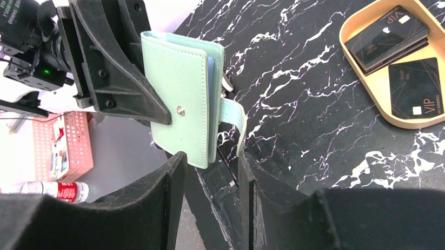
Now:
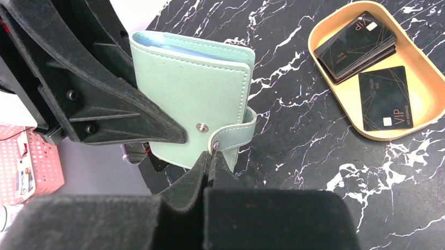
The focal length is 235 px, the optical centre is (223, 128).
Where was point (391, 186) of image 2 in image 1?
[419, 173]
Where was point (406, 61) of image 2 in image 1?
[439, 52]
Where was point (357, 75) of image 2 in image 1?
[387, 67]
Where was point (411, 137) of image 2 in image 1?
[442, 126]
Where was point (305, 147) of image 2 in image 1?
[331, 134]
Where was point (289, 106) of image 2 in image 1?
[317, 96]
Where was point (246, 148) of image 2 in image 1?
[272, 135]
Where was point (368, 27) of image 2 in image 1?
[400, 20]
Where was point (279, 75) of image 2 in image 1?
[308, 67]
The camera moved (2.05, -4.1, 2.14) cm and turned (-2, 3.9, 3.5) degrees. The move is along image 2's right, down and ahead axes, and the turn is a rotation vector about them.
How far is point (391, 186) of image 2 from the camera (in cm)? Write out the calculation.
Same point in image 1: (419, 173)
Lens distortion: small
With the camera's turn undone = (419, 173) rotated by (2, -3.9, -3.5) degrees = (394, 152)
Disparity in y = 152 − 186 = -34 px
Pixels from centre = 152 − 128 = 24 px
Depth = (focal length × move down − pixels from centre × move ahead) / disparity = (235 × (-4.1) − 24 × 2.14) / (-34) = (-963.5 − 51.36) / (-34) = -1014.86 / (-34) = 29.8 cm
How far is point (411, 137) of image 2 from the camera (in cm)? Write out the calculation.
Same point in image 1: (442, 126)
Lens distortion: small
With the camera's turn undone = (442, 126) rotated by (2, -3.9, -3.5) degrees = (413, 106)
Disparity in y = 106 − 137 = -31 px
Pixels from centre = 106 − 128 = -22 px
Depth = (focal length × move down − pixels from centre × move ahead) / disparity = (235 × (-4.1) − (-22) × 2.14) / (-31) = (-963.5 − (-47.08)) / (-31) = -916.42 / (-31) = 29.6 cm
